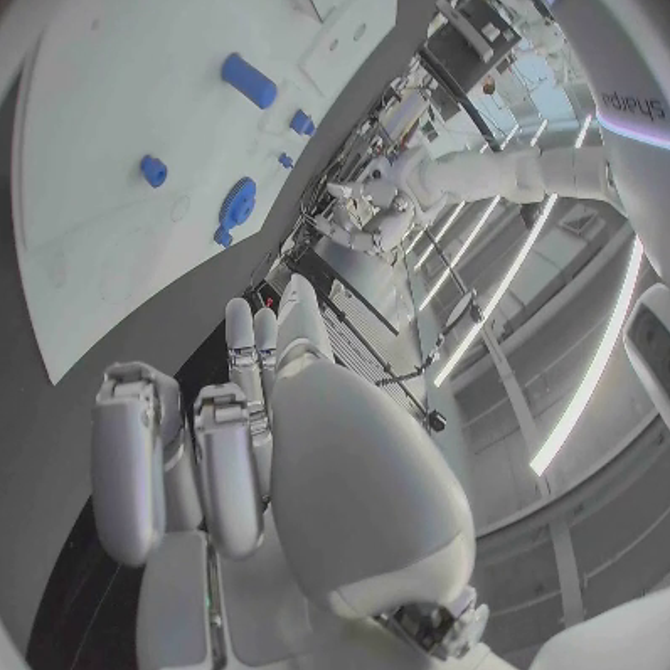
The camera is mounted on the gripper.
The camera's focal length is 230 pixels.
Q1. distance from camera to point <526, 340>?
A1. About 2.469 meters.

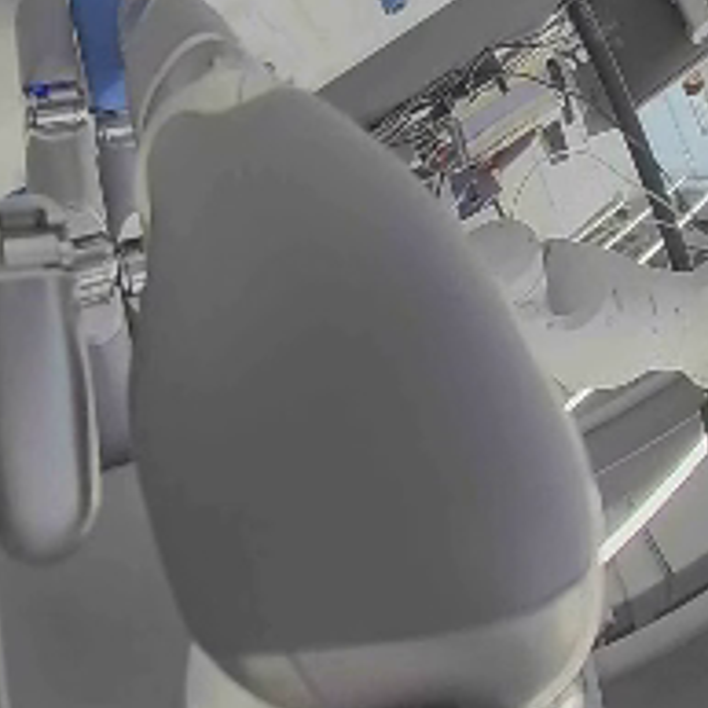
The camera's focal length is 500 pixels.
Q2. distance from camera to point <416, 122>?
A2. About 0.646 meters.

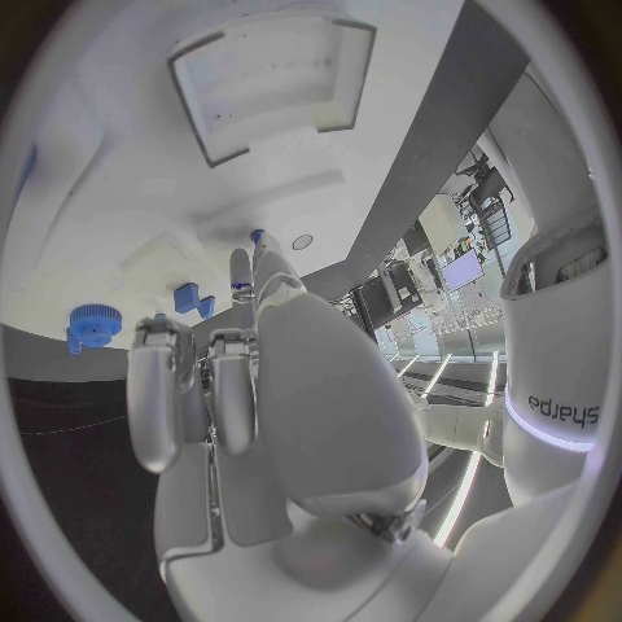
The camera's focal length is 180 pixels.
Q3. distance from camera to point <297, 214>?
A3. About 0.132 meters.

